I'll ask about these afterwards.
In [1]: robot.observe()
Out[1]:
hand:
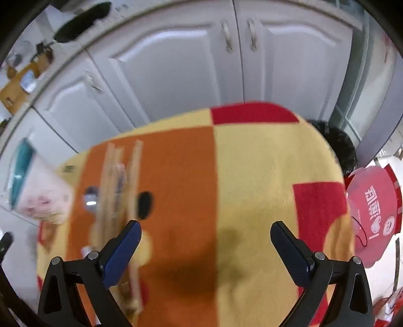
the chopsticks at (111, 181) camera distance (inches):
7.8
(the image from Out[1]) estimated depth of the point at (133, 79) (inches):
15.6
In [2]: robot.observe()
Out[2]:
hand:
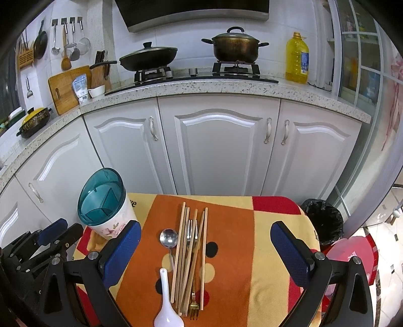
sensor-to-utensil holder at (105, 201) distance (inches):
12.0
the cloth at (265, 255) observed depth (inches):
10.8
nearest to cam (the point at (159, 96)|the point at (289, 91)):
point at (289, 91)
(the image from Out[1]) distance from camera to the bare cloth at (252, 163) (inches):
6.7
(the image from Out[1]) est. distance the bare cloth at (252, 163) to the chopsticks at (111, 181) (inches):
7.6
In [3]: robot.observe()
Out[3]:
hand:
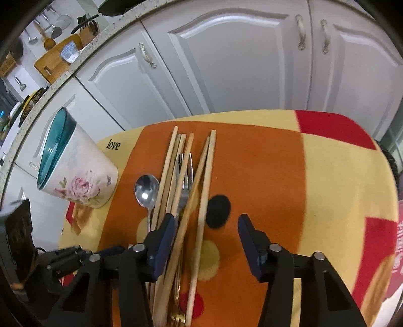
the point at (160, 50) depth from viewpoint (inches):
13.4
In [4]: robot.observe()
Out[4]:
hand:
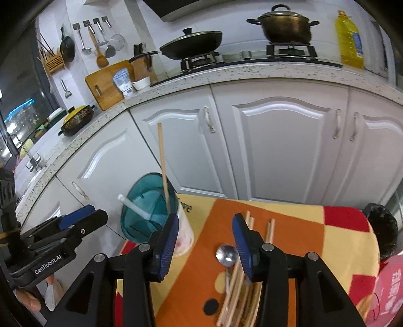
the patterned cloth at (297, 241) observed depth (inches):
9.4
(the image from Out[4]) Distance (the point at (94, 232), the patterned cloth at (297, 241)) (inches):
30.2
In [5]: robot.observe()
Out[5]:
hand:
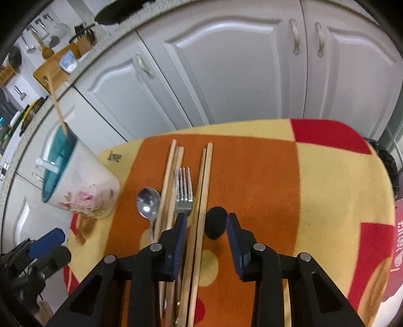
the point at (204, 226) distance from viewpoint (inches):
6.6
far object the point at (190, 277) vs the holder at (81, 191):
holder at (81, 191)
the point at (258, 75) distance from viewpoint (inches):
14.1
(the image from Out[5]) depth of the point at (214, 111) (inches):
20.9
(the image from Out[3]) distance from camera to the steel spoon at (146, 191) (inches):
7.0
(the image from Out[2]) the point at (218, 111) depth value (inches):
20.3
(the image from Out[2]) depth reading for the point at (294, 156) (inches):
22.7
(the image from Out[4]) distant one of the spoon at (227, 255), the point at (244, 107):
point at (244, 107)
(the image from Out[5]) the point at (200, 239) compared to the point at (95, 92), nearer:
point at (200, 239)
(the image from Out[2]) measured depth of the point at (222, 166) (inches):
26.6
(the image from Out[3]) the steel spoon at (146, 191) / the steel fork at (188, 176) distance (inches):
2.1
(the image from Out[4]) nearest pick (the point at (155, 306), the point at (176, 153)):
point at (155, 306)
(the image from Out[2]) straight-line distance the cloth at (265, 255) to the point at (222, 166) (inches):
17.9
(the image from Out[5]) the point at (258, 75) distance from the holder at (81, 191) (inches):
19.5
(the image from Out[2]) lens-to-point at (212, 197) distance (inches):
16.0
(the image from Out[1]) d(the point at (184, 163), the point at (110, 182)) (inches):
4.6
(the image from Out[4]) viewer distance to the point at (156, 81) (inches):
34.6
